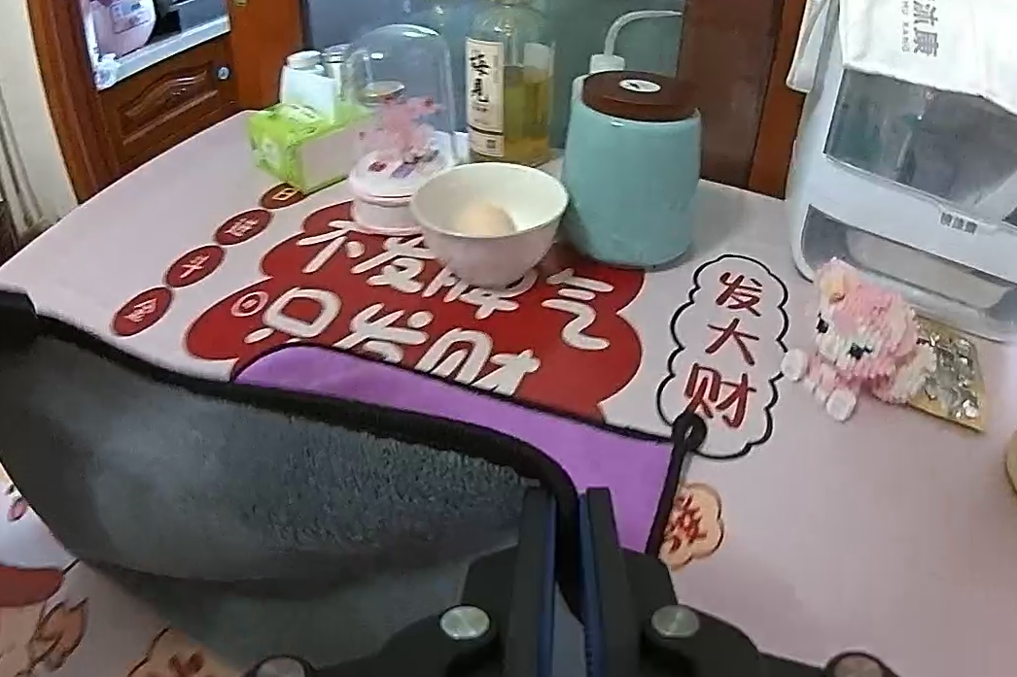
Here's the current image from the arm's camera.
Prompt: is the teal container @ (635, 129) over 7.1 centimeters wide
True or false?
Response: true

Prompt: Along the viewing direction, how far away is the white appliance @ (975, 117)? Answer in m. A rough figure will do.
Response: roughly 0.32 meters

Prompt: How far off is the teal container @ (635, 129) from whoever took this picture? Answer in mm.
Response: roughly 392 millimeters

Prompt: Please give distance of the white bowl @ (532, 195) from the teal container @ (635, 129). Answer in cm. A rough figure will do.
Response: roughly 10 centimeters

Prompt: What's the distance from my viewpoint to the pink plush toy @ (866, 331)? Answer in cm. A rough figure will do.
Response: roughly 33 centimeters

